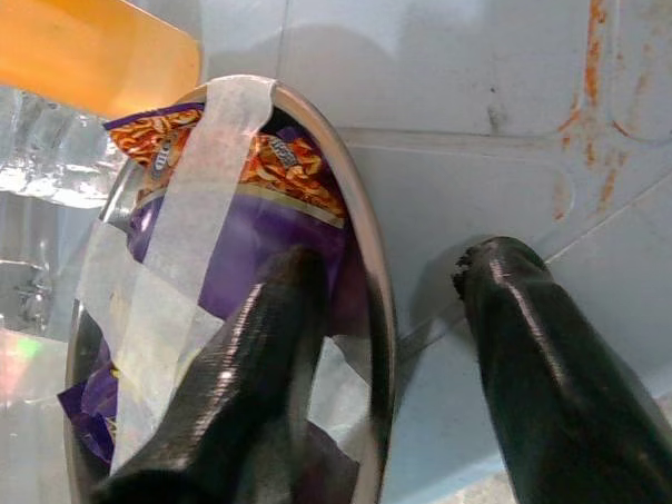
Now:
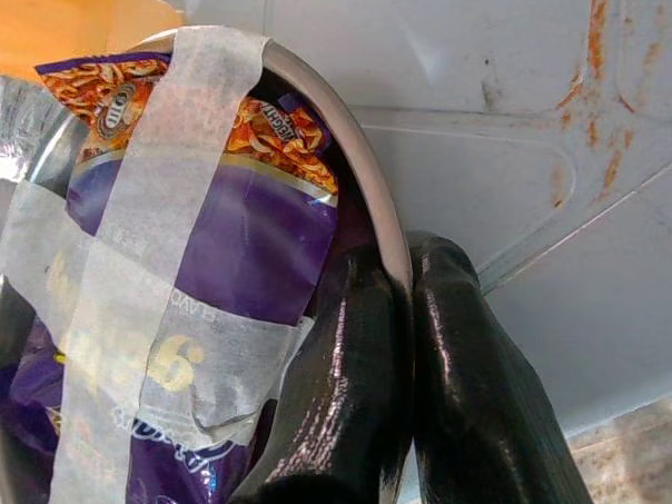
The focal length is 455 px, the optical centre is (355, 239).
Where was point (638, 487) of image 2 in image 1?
out of view
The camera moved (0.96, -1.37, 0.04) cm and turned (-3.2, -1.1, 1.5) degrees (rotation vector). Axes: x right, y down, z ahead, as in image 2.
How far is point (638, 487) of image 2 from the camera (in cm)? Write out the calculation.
In image 1: out of view, so can't triangulate
Estimated depth: about 67.1 cm
